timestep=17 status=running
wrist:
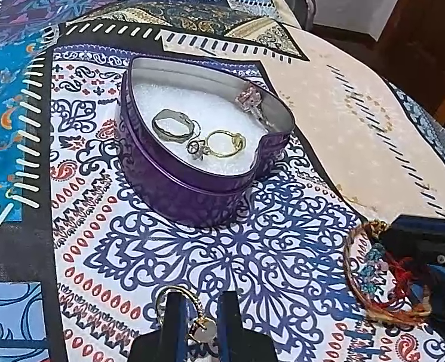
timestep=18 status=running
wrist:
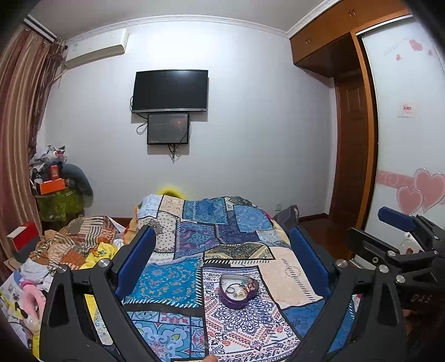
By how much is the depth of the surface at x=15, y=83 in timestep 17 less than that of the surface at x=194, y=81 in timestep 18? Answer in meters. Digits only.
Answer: 1.230
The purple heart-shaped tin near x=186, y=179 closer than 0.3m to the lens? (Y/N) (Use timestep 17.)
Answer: Y.
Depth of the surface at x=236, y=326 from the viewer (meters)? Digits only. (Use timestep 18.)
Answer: 0.255
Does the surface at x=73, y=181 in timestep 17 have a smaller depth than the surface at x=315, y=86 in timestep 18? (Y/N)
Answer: Y.
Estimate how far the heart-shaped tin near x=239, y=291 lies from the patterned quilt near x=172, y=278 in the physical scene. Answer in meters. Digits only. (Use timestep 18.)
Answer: 0.187
